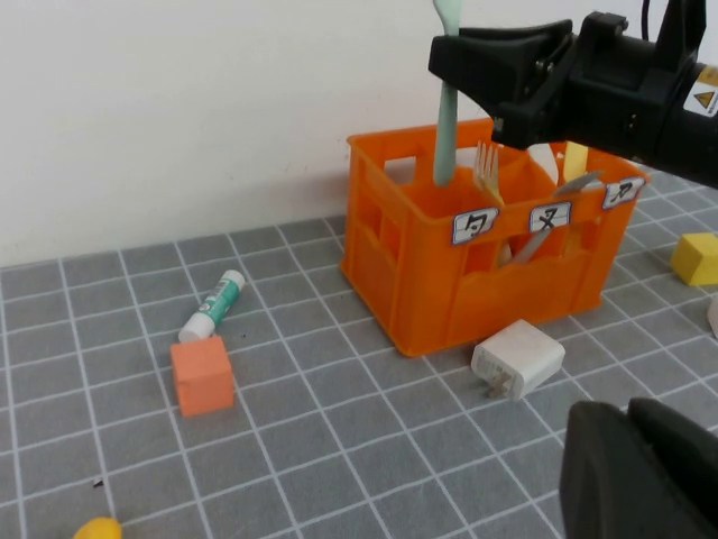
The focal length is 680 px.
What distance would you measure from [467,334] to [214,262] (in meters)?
0.237

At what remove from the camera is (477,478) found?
1.463 feet

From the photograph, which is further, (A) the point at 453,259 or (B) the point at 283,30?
(B) the point at 283,30

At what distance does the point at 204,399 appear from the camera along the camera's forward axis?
0.472 m

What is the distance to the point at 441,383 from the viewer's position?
51.2cm

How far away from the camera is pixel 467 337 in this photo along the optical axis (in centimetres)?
54.8

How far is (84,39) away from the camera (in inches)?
20.64

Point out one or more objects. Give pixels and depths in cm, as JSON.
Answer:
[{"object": "holder", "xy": [416, 281], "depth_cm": 49.2}, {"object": "grey tiled table", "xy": [336, 439], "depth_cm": 46.5}]

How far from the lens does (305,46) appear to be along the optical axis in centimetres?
59.2

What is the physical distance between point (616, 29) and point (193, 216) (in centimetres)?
41.7

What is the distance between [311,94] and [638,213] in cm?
36.7

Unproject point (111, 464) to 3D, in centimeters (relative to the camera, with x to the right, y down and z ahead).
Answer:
(-15.7, 12.0, 44.1)

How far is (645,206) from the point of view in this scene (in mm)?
732

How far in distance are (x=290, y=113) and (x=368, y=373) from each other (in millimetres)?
257

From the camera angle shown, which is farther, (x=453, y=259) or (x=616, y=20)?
(x=453, y=259)

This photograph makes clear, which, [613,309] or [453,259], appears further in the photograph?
[613,309]

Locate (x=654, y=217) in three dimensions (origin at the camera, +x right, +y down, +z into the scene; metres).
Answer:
(0.313, -0.064, 0.714)

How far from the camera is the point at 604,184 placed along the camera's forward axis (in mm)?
504
